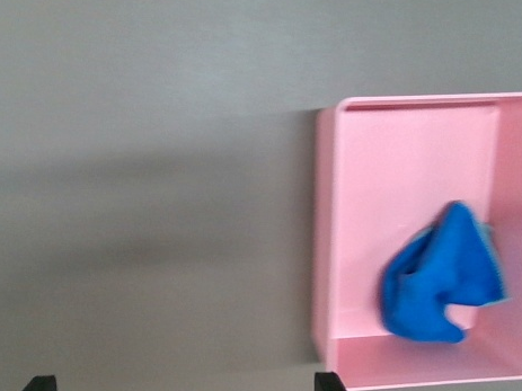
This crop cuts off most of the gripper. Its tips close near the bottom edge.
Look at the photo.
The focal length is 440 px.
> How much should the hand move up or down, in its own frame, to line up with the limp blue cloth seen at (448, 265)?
1.3in down
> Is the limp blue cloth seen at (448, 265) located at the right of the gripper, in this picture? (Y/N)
Y
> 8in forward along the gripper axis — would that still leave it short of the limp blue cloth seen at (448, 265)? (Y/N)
Y
